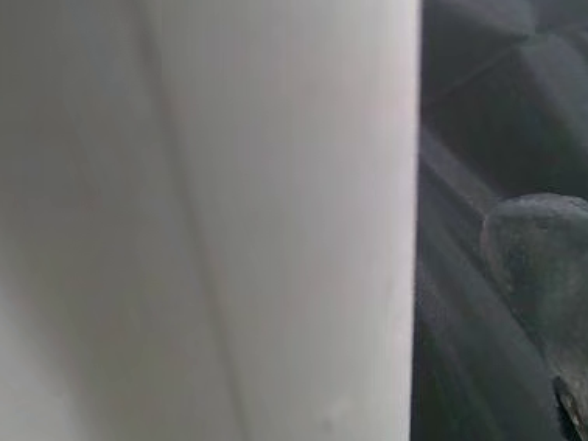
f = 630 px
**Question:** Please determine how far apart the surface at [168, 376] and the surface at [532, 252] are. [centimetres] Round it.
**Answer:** 5

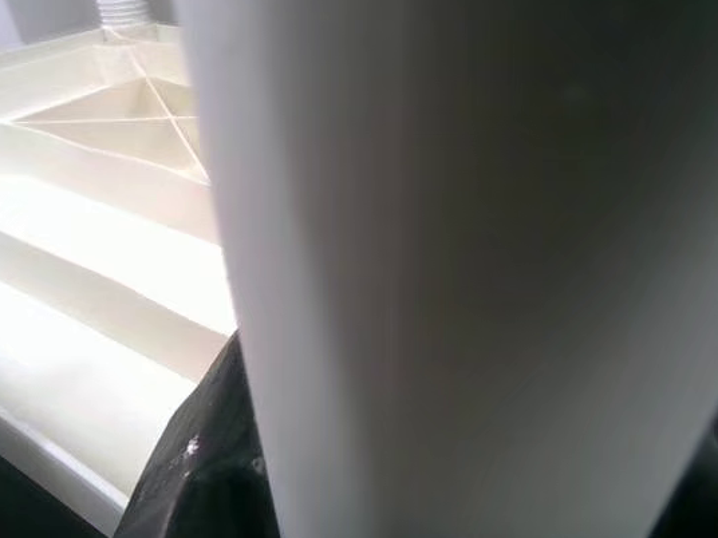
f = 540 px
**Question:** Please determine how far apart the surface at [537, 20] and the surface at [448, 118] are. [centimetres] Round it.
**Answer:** 1

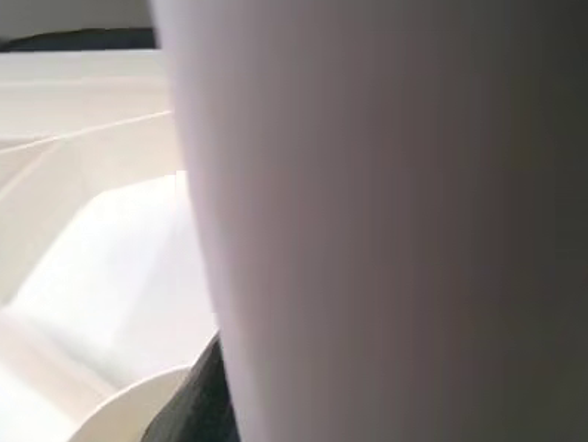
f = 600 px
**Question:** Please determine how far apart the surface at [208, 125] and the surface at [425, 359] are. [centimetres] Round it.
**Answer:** 3

